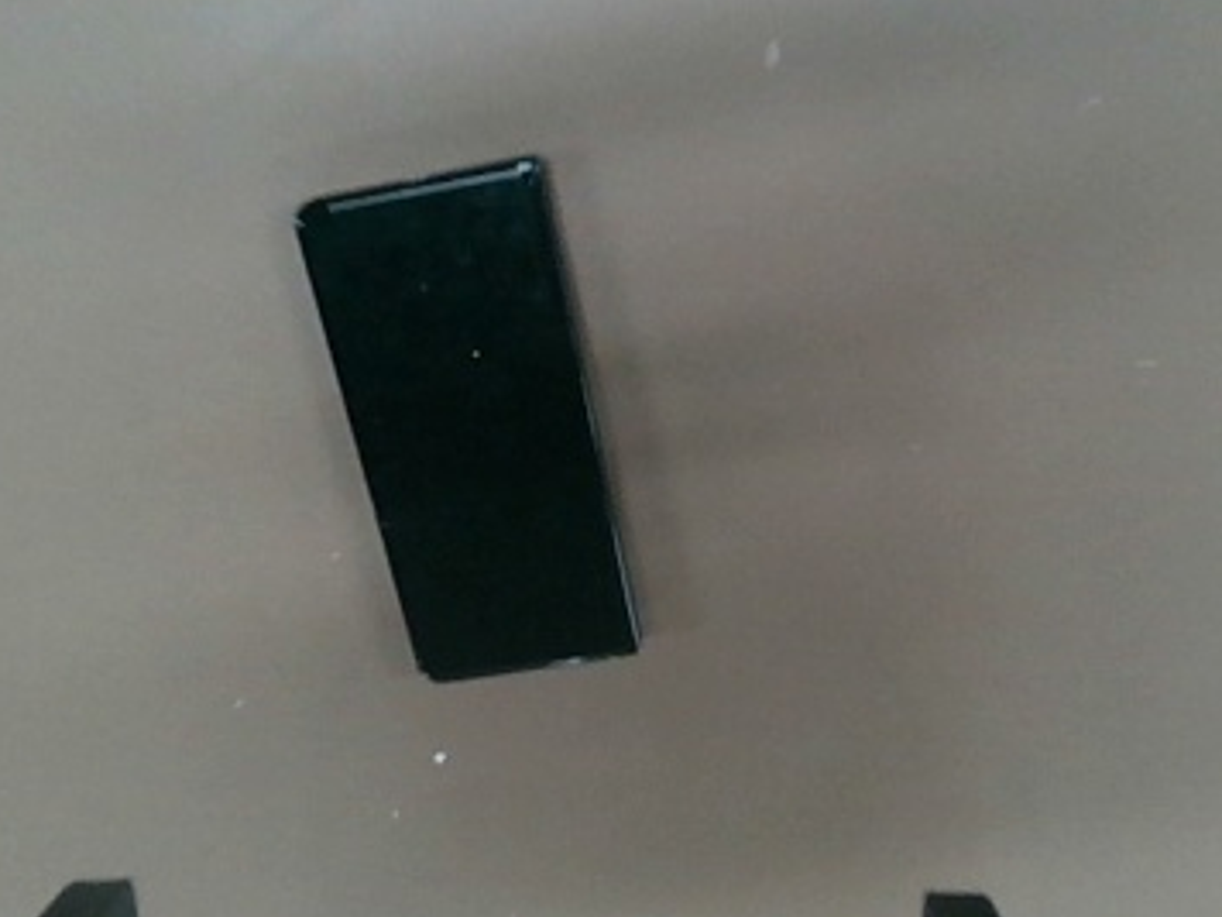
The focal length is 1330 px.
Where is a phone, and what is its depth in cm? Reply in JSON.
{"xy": [434, 276], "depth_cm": 37.9}
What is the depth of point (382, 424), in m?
0.397
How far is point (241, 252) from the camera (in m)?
0.386
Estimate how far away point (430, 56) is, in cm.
36.5
